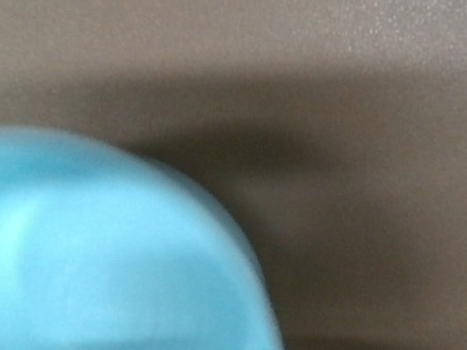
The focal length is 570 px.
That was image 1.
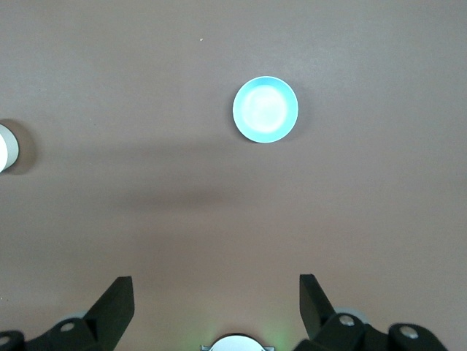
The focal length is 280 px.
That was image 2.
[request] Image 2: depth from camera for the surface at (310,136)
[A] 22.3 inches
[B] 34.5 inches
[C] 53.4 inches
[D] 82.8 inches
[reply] A
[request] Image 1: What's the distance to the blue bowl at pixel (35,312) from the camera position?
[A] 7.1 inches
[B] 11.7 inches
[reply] A
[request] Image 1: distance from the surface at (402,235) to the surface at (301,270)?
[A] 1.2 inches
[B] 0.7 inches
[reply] A
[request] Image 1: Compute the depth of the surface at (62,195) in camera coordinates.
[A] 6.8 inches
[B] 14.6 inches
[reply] A
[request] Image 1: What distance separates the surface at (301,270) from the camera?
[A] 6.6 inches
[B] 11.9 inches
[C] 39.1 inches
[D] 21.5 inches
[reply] A
